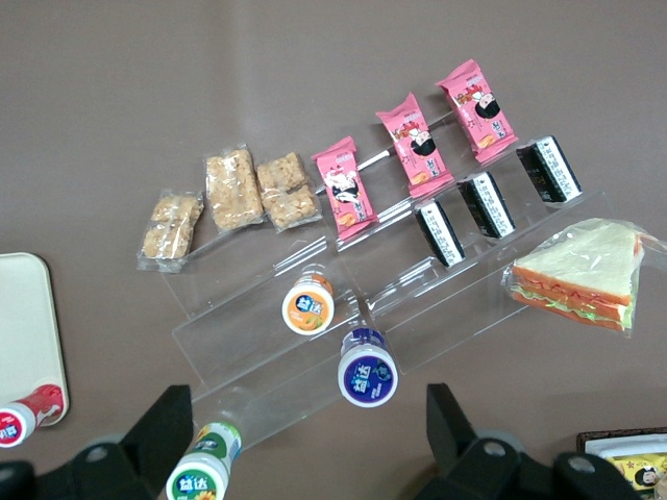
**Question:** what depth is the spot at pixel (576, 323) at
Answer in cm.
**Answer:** I'd say 59.1 cm.

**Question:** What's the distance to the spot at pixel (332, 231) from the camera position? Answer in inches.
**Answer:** It's about 22.9 in away.

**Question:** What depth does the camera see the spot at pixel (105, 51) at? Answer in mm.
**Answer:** Roughly 569 mm from the viewpoint.

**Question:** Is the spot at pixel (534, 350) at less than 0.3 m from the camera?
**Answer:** No.

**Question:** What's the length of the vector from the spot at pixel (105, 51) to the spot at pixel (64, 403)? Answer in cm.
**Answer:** Around 52.4 cm.

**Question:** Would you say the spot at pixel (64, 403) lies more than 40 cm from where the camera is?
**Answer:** Yes.

